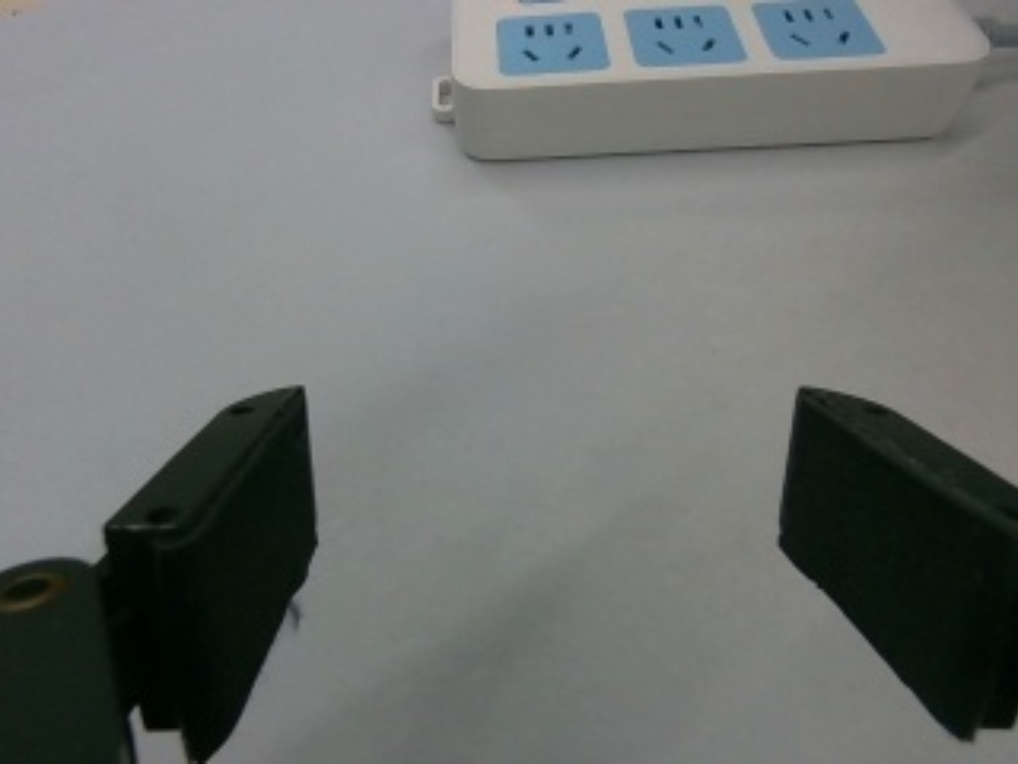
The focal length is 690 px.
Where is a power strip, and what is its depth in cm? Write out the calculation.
Position in the image: (583, 77)
Opposite edges: (443, 79), (975, 79)
Size in pixels = 975 − 443 = 532 px
True size ≈ 16.2 cm
Distance from the camera = focal length × true size / size in pixels = 690 × 16.2 / 532 = 21.0 cm
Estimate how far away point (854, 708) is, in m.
0.13
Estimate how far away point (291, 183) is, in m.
0.23
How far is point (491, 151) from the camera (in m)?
0.23
